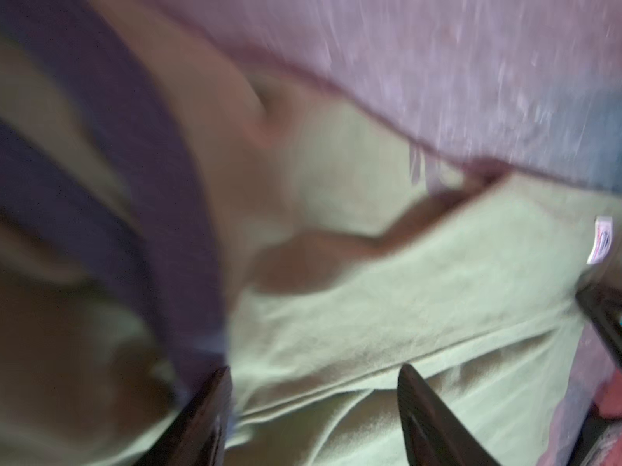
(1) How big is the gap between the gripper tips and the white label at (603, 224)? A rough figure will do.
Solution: 0.35 meters, roughly.
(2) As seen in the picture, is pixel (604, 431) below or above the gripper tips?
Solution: Pixel (604, 431) appears below the gripper tips in the picture.
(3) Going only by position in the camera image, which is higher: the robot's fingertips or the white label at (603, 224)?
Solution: The white label at (603, 224) is higher in the camera image.
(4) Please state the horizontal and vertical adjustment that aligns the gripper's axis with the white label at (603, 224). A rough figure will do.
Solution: The gripper should go 0.30 meters right and 0.03 meters down.
